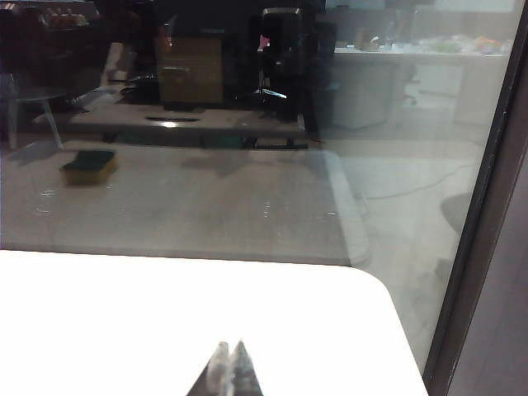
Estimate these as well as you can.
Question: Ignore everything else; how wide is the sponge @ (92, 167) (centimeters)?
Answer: 4 cm

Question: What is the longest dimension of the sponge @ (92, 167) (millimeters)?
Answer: 65 mm

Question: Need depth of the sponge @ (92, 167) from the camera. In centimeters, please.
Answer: 45 cm

